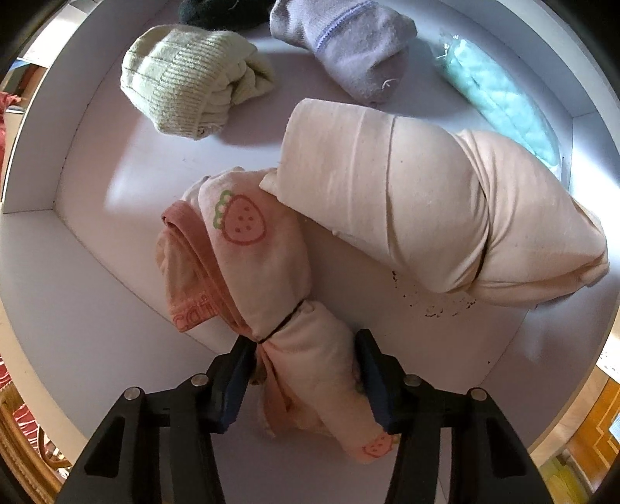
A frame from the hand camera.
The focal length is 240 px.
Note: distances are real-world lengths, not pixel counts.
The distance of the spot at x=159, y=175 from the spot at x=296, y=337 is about 0.16 m.
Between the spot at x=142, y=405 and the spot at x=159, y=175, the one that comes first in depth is the spot at x=142, y=405.
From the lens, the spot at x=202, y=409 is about 0.06 m away.
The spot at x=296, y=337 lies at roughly 0.11 m from the camera.
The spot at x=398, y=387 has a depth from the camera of 0.08 m.
